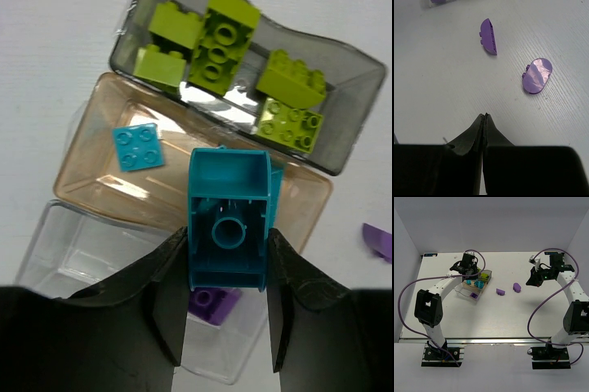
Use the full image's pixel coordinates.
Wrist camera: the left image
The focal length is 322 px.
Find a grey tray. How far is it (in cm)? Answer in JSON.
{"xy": [355, 101], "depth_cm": 22.5}
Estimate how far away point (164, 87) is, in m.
0.223
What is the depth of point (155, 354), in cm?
8.2
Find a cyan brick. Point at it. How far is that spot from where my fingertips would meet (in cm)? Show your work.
Where the fingertips would meet: at (229, 235), depth ≈ 14.9 cm
Cyan brick: at (228, 192), depth ≈ 13.4 cm
Forward = object depth − fingertip depth = 13.4 − 14.9 = -1.5 cm
Right of the fingertips ≈ 0.0 cm
Down from the fingertips ≈ -2.0 cm
Straight-line distance = √(forward² + right² + down²) = √((-1.5)² + 0.0² + (-2.0)²) = 2.5 cm
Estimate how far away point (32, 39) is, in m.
0.230
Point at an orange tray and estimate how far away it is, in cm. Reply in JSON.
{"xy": [87, 159], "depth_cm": 21.7}
